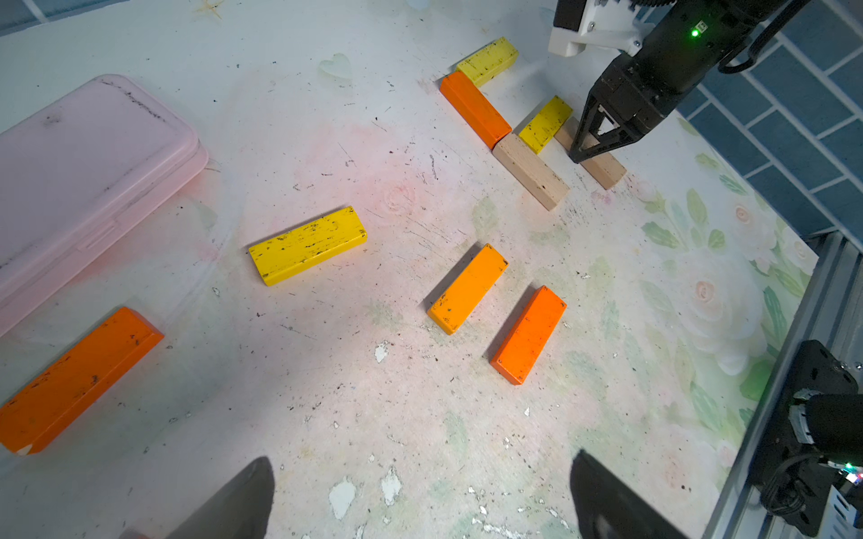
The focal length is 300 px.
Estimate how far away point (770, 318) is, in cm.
36.5
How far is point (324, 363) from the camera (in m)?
0.236
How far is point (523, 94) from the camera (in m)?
0.369
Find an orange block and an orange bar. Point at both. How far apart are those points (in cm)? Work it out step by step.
Orange block: at (67, 388), depth ≈ 18.8 cm
Orange bar: at (463, 94), depth ≈ 32.2 cm
Offset across the image ≈ 36.5 cm
Depth offset = 32.2 - 18.8 = 13.4 cm
Distance = √(offset across the image² + depth offset²) = √(36.5² + 13.4²) = 38.9 cm
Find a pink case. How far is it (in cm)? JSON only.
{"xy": [103, 154], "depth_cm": 21.4}
